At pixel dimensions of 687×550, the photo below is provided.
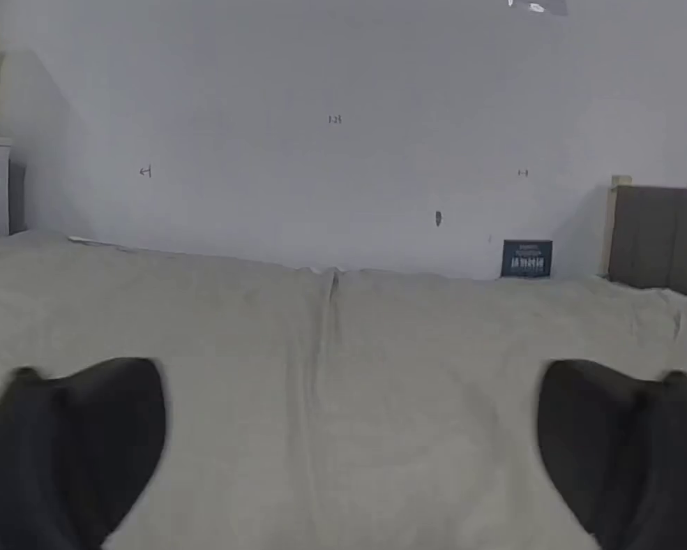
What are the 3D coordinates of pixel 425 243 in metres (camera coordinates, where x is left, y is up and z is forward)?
(-0.256, 0.092, 1.219)

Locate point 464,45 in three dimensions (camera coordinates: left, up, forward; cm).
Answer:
(-38.6, 70.4, 105.4)

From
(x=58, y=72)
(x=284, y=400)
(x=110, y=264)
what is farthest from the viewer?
(x=58, y=72)

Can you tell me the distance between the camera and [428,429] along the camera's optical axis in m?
0.458

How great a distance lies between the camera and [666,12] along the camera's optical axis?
0.931 meters

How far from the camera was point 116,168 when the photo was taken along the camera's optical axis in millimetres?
1223

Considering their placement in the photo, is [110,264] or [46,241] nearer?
[110,264]

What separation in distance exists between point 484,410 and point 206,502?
345 millimetres

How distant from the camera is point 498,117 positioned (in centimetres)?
110.7

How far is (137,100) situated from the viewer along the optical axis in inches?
45.65

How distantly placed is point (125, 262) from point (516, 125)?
48.49 inches

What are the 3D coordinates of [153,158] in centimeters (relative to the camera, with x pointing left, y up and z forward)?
(65.2, 36.9, 120.4)

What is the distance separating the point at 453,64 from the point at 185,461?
1.206 metres

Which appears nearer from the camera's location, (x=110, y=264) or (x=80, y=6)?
(x=110, y=264)

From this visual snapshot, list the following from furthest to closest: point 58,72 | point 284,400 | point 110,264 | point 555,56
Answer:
point 58,72, point 555,56, point 110,264, point 284,400

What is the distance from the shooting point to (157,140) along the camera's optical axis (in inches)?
46.81

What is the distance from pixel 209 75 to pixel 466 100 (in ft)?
2.760

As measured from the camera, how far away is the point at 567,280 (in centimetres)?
107.6

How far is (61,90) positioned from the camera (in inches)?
45.87

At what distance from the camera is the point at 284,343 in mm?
661

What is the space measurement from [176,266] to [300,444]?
2.445 feet

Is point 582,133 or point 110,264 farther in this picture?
point 582,133

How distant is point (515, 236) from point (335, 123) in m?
0.681
